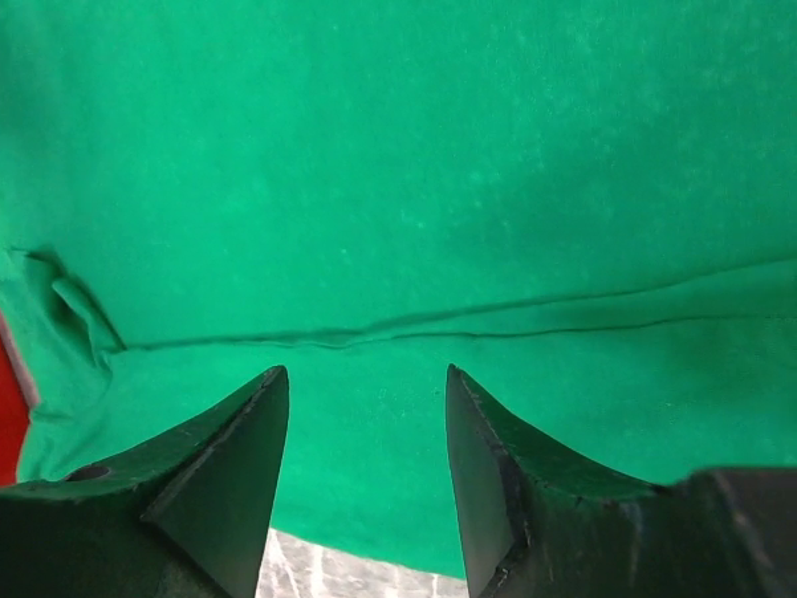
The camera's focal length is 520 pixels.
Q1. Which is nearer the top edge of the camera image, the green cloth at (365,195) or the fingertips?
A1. The green cloth at (365,195) is nearer the top of the camera image than the fingertips.

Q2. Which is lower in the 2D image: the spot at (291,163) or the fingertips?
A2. The fingertips are lower in the 2D image.

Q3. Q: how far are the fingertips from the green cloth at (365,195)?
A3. Close to 3.3in.

